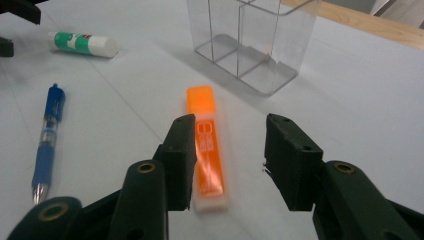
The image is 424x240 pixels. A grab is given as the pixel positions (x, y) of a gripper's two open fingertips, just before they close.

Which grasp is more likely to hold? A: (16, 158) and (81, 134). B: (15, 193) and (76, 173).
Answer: A

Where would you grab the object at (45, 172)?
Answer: [[32, 136], [69, 126]]

